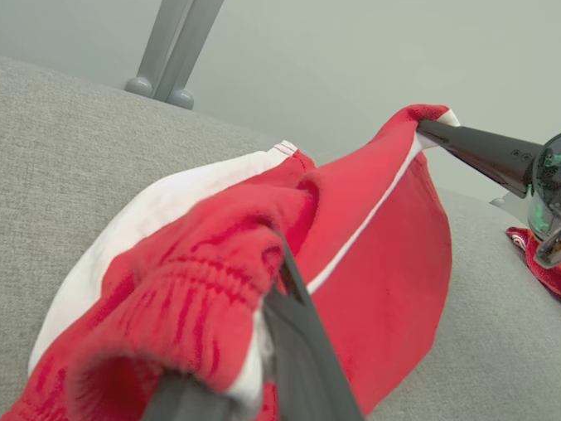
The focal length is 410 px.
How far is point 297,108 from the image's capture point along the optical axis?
743mm

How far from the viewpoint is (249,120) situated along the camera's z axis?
726mm

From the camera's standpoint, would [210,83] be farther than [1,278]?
Yes

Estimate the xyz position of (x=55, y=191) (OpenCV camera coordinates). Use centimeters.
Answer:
(-11.5, -1.0, 19.7)

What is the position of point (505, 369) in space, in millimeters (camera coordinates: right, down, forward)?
(163, 116, 303)

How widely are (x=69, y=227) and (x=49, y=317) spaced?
0.171 ft

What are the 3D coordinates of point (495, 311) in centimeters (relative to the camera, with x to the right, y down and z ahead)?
(18.4, 8.6, 35.9)

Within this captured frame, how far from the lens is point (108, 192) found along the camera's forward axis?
0.707 ft

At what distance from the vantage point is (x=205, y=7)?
0.567 meters

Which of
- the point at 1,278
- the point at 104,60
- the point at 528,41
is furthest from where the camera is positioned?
the point at 528,41

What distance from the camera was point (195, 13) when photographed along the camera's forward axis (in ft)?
1.862

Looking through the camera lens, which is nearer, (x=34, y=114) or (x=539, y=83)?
(x=34, y=114)

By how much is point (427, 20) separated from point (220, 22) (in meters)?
0.347

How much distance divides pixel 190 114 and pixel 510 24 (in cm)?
68.0

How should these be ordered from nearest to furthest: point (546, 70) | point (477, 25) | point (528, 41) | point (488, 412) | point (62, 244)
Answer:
point (62, 244), point (488, 412), point (477, 25), point (528, 41), point (546, 70)

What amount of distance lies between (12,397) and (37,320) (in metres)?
0.030

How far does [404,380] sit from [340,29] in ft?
1.875

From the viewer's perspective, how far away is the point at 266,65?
2.169ft

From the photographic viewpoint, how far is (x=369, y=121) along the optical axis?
0.816m

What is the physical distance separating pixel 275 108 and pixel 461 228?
0.391 m

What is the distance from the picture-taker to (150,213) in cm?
20.1

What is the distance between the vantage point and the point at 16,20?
0.493 meters

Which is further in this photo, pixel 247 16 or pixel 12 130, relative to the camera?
pixel 247 16
